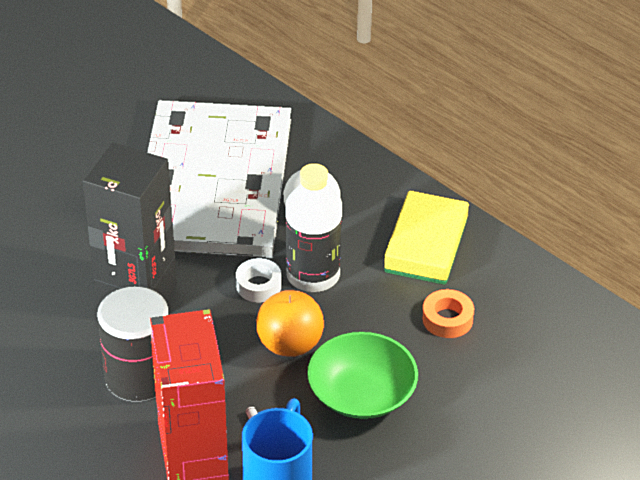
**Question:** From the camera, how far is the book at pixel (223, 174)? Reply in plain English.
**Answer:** About 2.19 m.

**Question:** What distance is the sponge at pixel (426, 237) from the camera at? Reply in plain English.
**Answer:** Depth: 2.11 m.

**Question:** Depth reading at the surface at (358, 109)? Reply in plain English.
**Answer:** The camera is 3.54 m from the surface at (358, 109).

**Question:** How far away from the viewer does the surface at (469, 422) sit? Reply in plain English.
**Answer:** Roughly 1.95 m from the viewpoint.

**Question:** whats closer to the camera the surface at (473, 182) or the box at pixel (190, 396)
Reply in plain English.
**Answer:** the box at pixel (190, 396)

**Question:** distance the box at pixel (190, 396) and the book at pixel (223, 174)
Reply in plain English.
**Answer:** Close to 0.48 m.

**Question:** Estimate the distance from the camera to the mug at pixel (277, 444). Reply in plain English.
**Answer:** Approximately 1.89 m.

